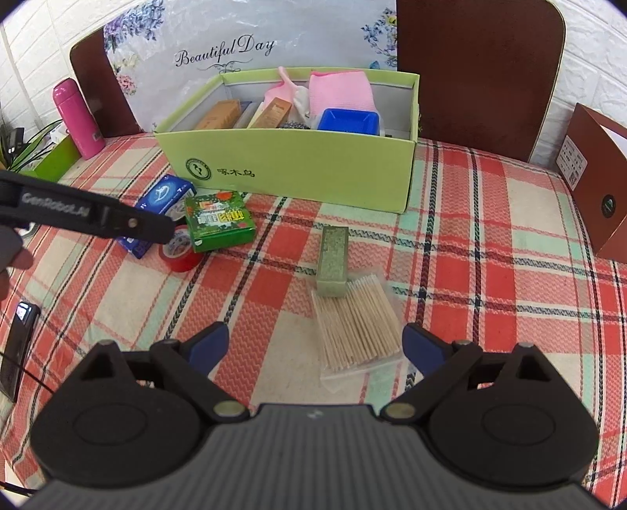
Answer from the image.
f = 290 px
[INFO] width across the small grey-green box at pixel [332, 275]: 2.3cm
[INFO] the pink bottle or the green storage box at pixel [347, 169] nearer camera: the green storage box
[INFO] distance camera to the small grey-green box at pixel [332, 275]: 22.2cm
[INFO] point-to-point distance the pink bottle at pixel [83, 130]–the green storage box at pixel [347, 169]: 58.7cm
